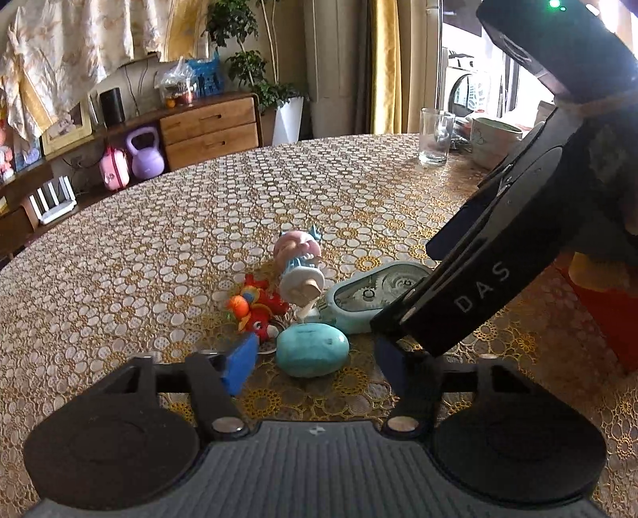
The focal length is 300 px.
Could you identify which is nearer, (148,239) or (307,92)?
(148,239)

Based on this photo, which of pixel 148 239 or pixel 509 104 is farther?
pixel 509 104

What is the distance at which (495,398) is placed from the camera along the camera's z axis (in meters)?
0.062

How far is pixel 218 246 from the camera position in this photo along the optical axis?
0.258 m

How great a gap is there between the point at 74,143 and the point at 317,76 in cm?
140.5

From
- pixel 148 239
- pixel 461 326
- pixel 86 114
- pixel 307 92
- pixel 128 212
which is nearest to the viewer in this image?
pixel 461 326

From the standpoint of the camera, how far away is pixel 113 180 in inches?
46.28

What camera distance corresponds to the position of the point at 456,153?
45.6 cm

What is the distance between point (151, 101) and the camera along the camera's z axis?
1305mm

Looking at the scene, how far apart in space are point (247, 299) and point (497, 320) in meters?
0.170

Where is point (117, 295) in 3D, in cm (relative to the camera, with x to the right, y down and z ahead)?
(-16.6, 2.6, 21.0)

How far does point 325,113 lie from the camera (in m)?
1.601

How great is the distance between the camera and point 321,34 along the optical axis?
1291mm

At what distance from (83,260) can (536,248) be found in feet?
1.191

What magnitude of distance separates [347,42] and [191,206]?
1533 mm

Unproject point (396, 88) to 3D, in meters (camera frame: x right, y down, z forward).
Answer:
(0.444, -0.971, 1.397)

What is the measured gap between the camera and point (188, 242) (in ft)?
0.871

